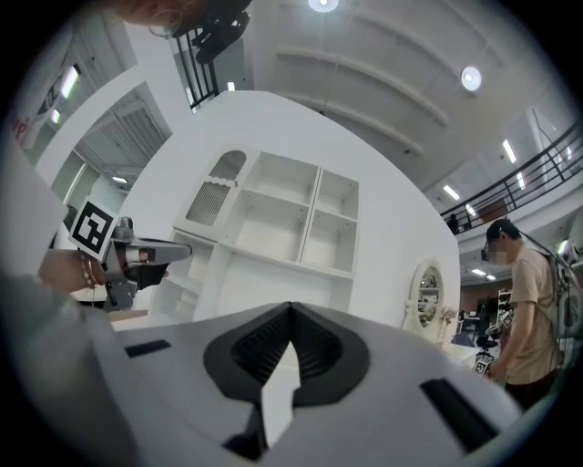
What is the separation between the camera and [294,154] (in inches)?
44.10

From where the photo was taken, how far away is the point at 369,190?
1.146 m

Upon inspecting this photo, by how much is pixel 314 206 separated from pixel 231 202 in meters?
0.441

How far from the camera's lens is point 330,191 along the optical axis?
1.004 metres

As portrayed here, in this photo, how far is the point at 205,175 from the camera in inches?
27.38

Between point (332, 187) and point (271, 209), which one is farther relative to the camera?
point (332, 187)

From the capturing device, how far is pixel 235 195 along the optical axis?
2.223 feet

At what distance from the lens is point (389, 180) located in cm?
125.9

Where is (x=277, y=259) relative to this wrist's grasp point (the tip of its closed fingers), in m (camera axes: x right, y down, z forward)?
(-0.069, 0.063, 0.522)

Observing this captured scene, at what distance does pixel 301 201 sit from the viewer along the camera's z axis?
101.6 cm

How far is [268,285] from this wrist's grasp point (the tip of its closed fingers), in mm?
767

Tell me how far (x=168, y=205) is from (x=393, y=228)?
1849 millimetres

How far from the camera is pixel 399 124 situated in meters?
3.197

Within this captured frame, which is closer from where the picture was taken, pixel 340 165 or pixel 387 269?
pixel 387 269

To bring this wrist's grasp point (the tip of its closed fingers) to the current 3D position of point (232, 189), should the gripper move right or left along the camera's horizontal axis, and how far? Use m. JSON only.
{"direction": "left", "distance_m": 0.323}

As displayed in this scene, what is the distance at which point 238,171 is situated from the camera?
735 mm

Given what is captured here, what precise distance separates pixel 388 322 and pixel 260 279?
102.6 cm

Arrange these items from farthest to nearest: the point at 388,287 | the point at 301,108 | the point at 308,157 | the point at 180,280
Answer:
the point at 301,108 > the point at 308,157 > the point at 388,287 > the point at 180,280

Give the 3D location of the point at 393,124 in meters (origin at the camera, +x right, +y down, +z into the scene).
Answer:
(3.451, -3.789, 3.299)

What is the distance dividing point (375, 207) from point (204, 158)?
155.7 cm

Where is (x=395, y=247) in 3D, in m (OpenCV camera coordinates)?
(0.883, 0.112, 1.020)

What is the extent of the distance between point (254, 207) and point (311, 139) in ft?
3.208

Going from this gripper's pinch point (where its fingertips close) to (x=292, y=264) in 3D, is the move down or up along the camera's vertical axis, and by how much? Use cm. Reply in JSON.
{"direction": "down", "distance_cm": 9.1}

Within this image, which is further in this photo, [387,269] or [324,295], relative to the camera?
[387,269]

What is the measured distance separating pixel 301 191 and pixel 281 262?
61.4 centimetres

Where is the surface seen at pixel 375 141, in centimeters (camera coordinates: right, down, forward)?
(277.3, -313.4, 368.9)

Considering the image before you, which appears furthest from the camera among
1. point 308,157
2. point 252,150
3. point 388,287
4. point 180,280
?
point 308,157
